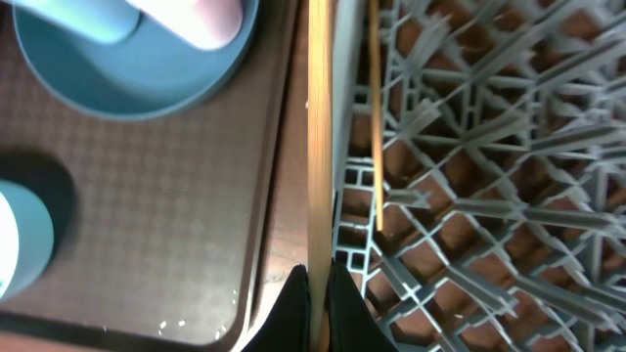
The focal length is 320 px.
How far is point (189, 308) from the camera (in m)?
0.28
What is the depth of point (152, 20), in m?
0.29
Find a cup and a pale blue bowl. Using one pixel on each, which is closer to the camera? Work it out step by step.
Cup: at (205, 21), depth ≈ 22.7 cm
Pale blue bowl: at (131, 81), depth ≈ 28.9 cm
Compare the depths: 22.7 < 28.9
Closer: cup
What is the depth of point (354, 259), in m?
0.26
